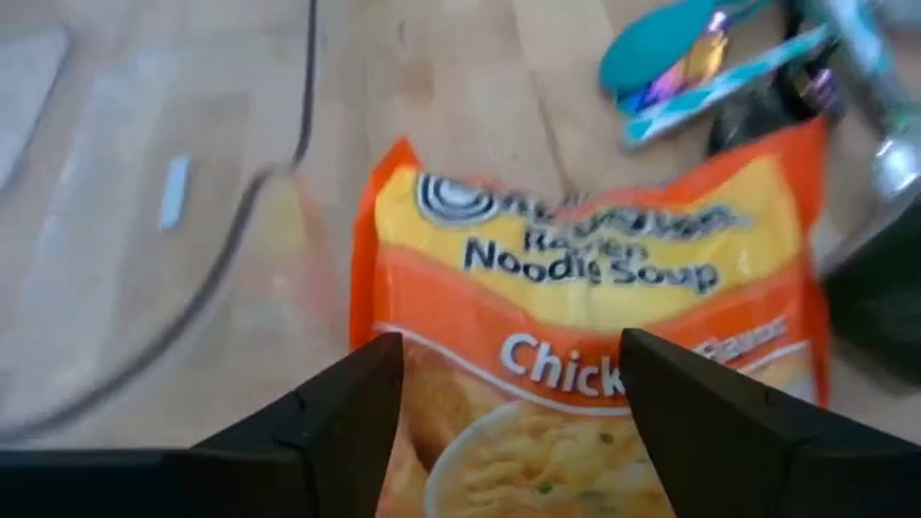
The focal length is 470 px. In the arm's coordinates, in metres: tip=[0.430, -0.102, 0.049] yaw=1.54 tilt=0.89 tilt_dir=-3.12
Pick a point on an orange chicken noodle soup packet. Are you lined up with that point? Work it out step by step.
Orange chicken noodle soup packet: at (590, 288)
Where the gripper would land if it went straight down: (507, 345)
Offset right in the image ≈ 0.021 m
Offset up in the image ≈ 0.012 m
Image right, in the arm's axes = (cos(yaw), sin(yaw)) = (cos(1.54), sin(1.54)) = (0.031, 1.000)
Image up, in the arm's axes = (-sin(yaw), cos(yaw)) = (-1.000, 0.031)
Move = offset right × image right + offset up × image up = 0.021 × (0.031, 1.000) + 0.012 × (-1.000, 0.031) = (-0.011, 0.021) m
Target = tip + move = (0.430, -0.102) + (-0.011, 0.021) = (0.419, -0.081) m
Length of the move = √((-0.011)² + 0.021²) = 0.024 m
Lined up (within 0.02 m)? 0.024 ≥ 0.02, so no
